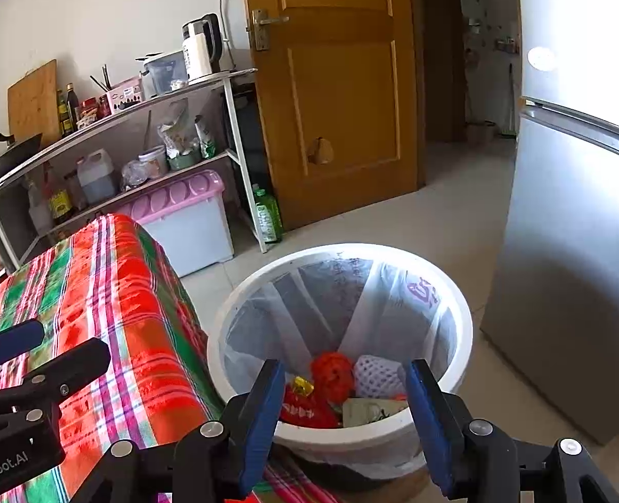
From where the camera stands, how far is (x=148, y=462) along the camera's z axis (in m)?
0.062

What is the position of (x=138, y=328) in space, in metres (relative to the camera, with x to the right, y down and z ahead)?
(-0.146, 0.060, 0.234)

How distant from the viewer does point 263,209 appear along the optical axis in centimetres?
124.0

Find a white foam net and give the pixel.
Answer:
(375, 375)

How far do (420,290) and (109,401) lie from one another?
1.018 ft

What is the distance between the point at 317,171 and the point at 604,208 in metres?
1.123

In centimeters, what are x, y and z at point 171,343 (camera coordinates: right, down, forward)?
(-11.7, 7.3, 23.7)

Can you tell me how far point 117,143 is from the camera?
119.9 centimetres

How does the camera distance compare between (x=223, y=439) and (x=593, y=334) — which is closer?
(x=223, y=439)

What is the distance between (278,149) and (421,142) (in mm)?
777

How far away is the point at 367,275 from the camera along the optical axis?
1.199 feet

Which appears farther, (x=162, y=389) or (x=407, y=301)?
(x=407, y=301)

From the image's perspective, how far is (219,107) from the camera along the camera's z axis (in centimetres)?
132.7

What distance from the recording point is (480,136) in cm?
256.8

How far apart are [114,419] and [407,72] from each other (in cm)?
157.3

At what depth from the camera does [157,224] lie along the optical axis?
1063 mm

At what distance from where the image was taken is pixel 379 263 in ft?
1.159

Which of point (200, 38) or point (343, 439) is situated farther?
point (200, 38)
